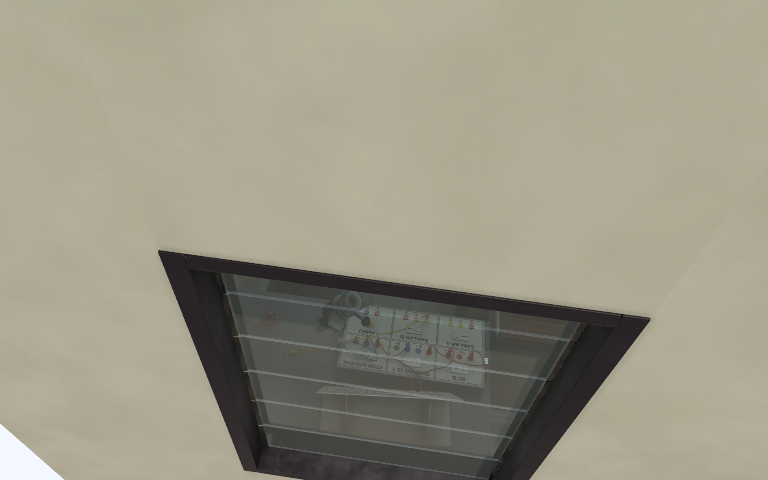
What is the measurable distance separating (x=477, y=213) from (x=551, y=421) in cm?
55.4

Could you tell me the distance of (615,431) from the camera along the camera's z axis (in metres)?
1.011

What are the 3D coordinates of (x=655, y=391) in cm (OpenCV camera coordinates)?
(44.5, 24.8, 88.8)

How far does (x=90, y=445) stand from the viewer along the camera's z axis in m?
1.470

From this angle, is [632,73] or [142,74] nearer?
[632,73]

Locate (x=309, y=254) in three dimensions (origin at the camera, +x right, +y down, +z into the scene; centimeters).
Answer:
(-10.2, 2.0, 74.2)

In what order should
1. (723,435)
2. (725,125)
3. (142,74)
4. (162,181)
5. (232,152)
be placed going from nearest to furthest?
(725,125) → (142,74) → (232,152) → (162,181) → (723,435)

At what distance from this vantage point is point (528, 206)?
0.626 m

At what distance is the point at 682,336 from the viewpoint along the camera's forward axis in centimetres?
77.0

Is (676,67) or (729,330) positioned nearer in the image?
(676,67)

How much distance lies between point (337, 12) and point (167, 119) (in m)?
0.240

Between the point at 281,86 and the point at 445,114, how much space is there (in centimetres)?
16.9

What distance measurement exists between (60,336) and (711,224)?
1077 millimetres

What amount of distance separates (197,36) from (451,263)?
403mm

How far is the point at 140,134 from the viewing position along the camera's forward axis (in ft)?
2.038

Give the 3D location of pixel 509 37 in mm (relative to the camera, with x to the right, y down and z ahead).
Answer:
(111, -180, 481)

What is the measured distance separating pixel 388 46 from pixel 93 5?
281 mm

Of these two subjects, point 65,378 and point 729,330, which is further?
point 65,378

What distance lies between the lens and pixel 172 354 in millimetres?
1014

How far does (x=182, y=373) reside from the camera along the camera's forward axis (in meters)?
1.068

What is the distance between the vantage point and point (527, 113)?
0.535 metres

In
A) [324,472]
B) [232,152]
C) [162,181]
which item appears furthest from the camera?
[324,472]

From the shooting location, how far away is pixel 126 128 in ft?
2.026
